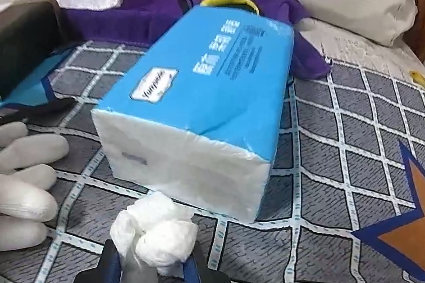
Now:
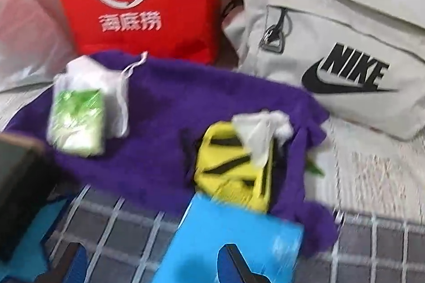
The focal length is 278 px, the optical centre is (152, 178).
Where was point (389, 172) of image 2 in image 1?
[369, 53]
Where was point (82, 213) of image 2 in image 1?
[86, 52]
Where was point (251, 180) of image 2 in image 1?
hidden
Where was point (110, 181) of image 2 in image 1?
[116, 20]
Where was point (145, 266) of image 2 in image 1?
hidden
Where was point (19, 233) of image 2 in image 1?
[21, 72]
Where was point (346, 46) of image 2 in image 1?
out of view
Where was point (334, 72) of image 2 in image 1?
out of view
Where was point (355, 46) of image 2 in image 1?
out of view
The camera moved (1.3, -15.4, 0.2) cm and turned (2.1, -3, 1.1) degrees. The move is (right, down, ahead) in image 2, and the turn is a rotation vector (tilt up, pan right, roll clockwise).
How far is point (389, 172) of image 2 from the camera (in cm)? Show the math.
Same point in image 1: (369, 53)
Lens distortion: too large to triangulate
Depth ≈ 24.6 cm
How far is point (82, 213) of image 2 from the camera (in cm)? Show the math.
Same point in image 1: (86, 52)
Lens distortion: too large to triangulate
Depth ≈ 27.1 cm
